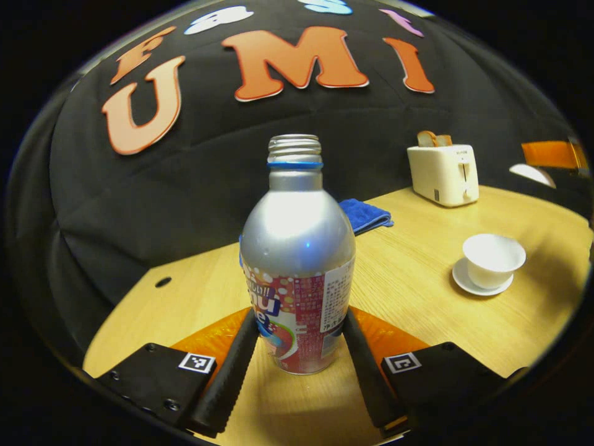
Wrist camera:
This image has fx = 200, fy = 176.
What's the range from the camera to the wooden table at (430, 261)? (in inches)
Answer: Somewhere near 8.2 in.
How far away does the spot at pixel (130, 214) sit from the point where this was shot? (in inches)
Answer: Looks like 14.1 in.
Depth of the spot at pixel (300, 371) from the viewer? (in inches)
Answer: Estimated at 4.3 in.
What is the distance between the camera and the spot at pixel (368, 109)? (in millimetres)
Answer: Estimated at 371 mm.
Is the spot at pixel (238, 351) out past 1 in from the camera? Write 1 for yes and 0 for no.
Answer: 1
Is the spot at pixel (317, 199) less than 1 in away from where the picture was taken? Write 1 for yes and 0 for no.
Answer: 0
